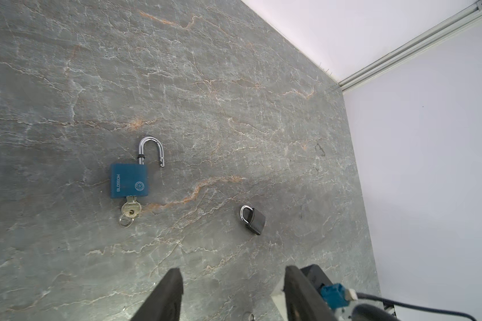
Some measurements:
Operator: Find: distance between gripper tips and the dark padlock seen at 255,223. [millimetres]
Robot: About 225 mm.
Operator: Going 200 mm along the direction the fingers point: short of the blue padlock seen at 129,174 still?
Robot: No.
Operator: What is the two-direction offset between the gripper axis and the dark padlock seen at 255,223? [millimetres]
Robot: Right: 45 mm; down: 126 mm.
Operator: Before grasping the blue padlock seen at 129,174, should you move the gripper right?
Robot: No.
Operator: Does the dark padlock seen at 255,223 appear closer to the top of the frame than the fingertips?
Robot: Yes.
